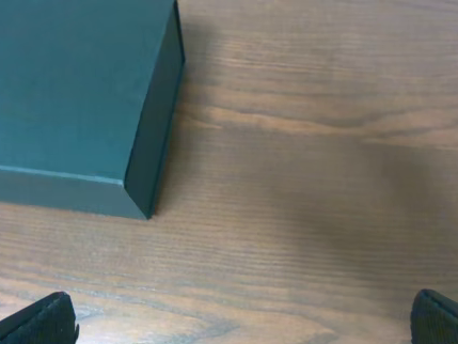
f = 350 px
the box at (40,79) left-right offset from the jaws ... left: 14.3 cm
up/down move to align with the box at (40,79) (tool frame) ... up: 4.1 cm
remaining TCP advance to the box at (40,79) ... 18.5 cm
